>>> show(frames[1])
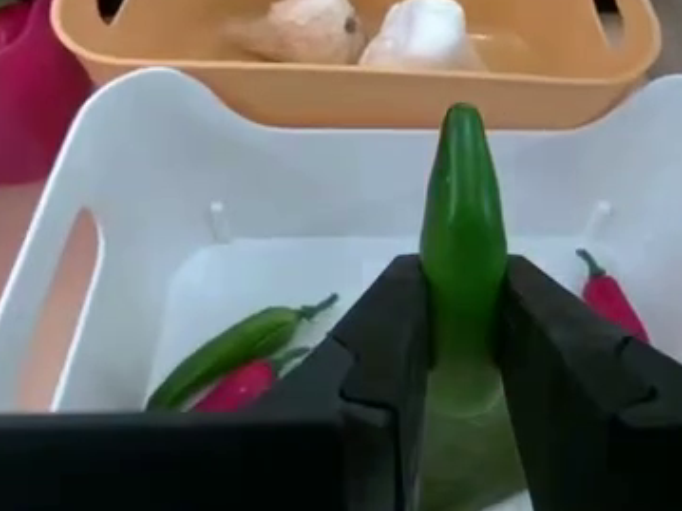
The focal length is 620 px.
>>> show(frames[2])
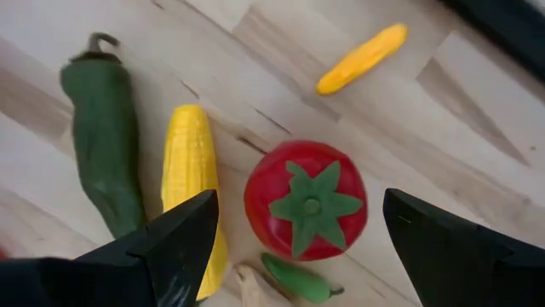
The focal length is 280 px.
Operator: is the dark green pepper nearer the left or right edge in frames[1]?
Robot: right
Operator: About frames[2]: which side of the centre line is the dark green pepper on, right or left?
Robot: left
